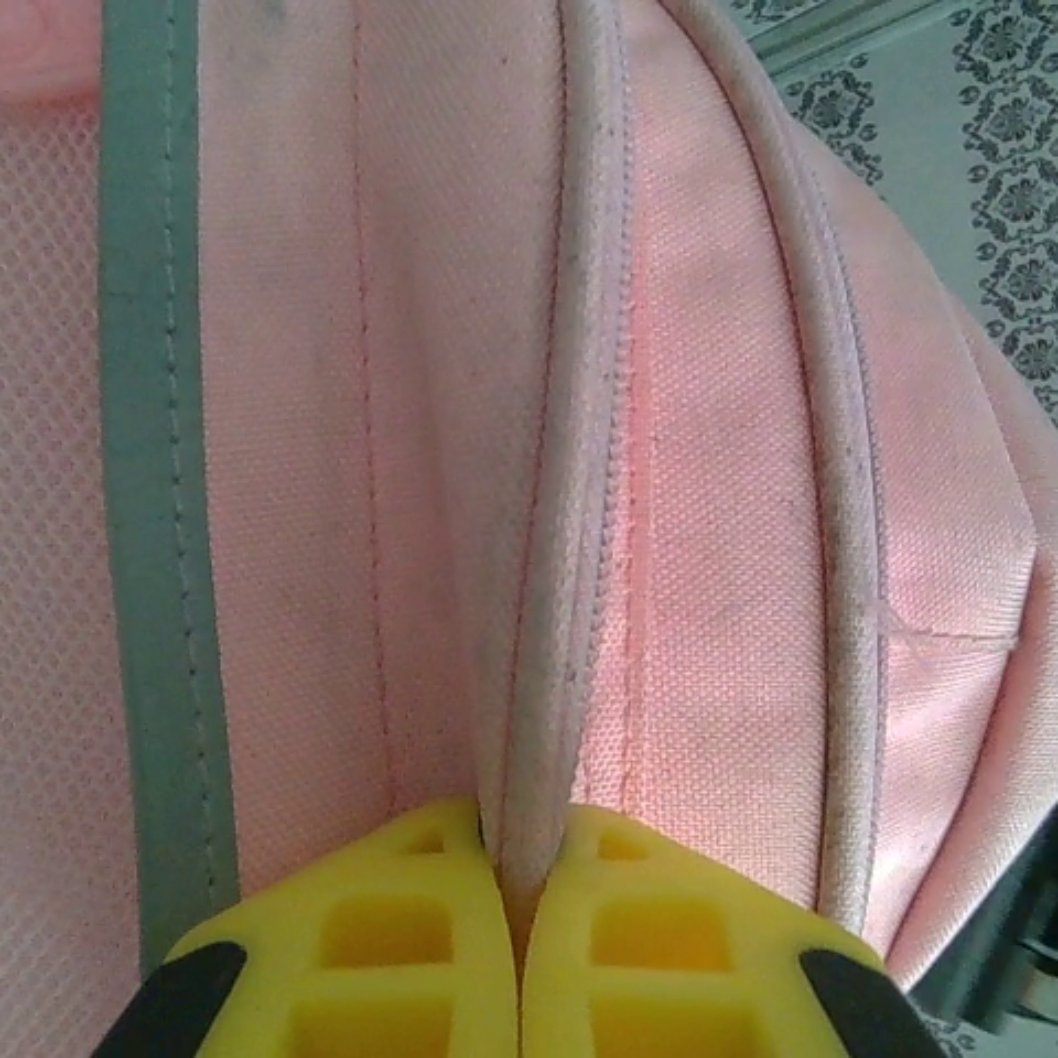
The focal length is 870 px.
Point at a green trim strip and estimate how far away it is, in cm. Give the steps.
Location: (148, 325)
Endpoints: (106, 489), (203, 484)
Apparent size = sqrt((203 - 106)**2 + (489 - 484)**2) = 97 px
Physical size ~ 1.0 cm
Distance from the camera = focal length * physical size / apparent size = 870 * 1.0 / 97 = 9.0 cm
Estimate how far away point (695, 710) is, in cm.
10.6
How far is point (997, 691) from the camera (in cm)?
14.6
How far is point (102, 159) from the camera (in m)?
0.090
